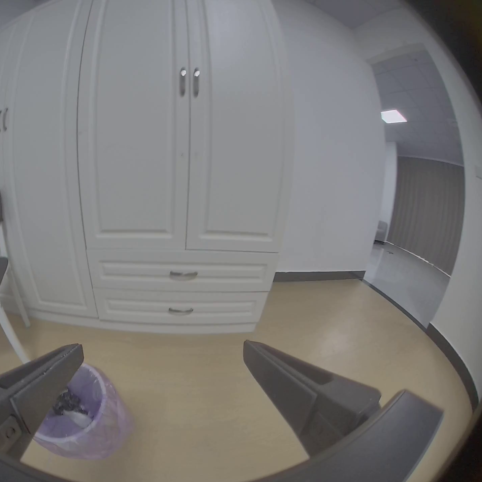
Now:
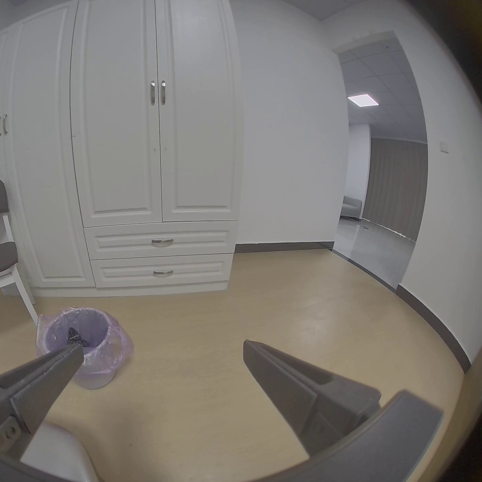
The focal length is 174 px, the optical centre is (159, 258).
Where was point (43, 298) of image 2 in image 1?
[40, 321]
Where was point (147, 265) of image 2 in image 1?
[162, 299]
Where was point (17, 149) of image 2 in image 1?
[15, 149]
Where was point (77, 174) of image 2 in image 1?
[81, 182]
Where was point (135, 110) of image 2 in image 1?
[158, 104]
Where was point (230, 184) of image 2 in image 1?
[274, 206]
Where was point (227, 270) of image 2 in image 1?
[258, 311]
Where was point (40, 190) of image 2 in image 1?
[38, 199]
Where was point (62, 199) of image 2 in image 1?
[62, 212]
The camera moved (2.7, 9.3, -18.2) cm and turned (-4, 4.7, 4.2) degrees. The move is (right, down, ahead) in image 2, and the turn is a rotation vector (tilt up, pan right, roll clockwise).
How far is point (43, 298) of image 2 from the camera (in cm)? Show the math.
In image 1: (40, 321)
Lens distortion: too large to triangulate
Depth by eye ≈ 101.0 cm
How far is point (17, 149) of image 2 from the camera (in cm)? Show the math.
In image 1: (15, 149)
Lens distortion: too large to triangulate
Depth by eye ≈ 62.6 cm
